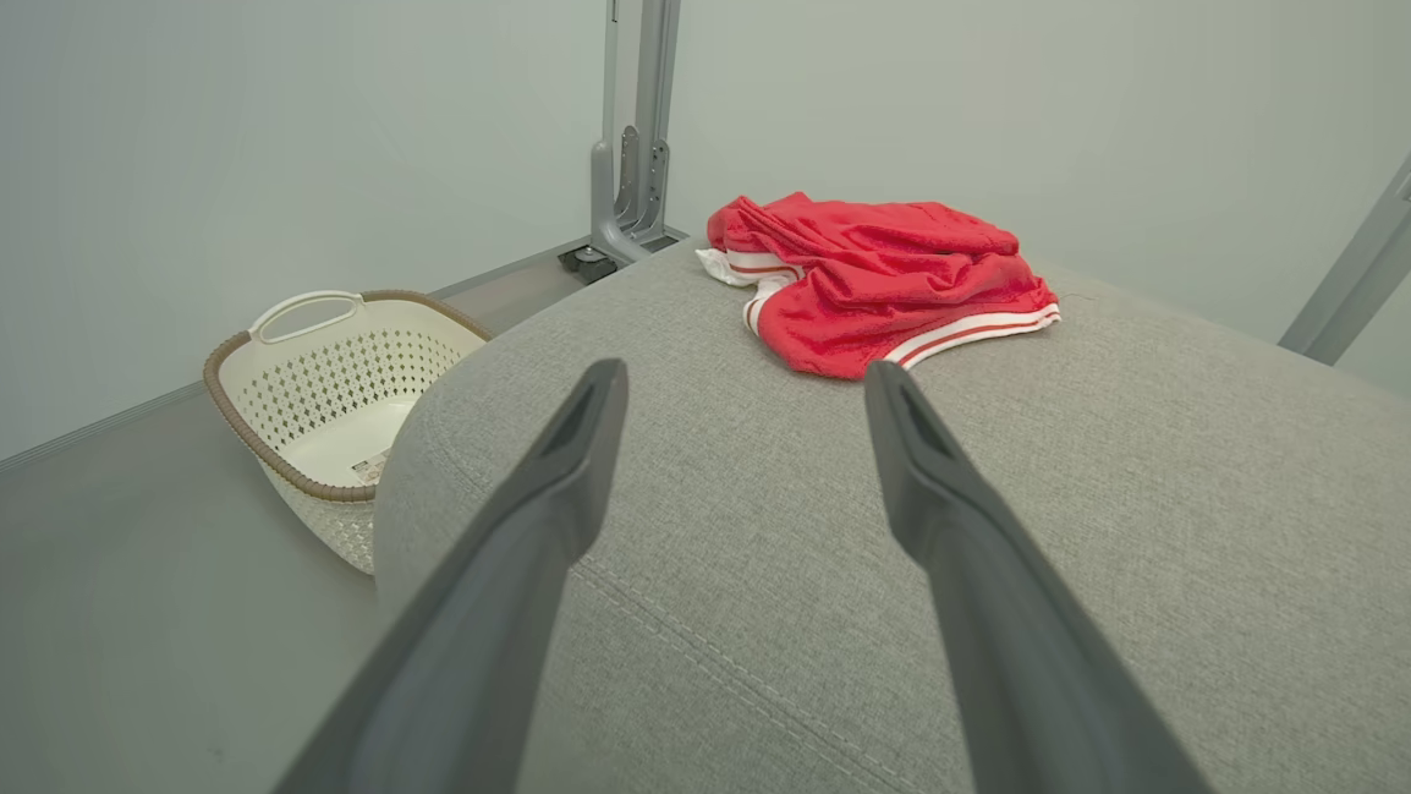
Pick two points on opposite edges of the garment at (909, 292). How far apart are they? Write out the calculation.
Physical size ≈ 22.0 cm
Edges: (717, 278), (1056, 303)
Size in pixels = sqrt((1056 - 717)^2 + (303 - 278)^2) = 340 px
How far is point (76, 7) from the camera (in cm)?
40.6
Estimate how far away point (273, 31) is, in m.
0.517
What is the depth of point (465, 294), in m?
0.815
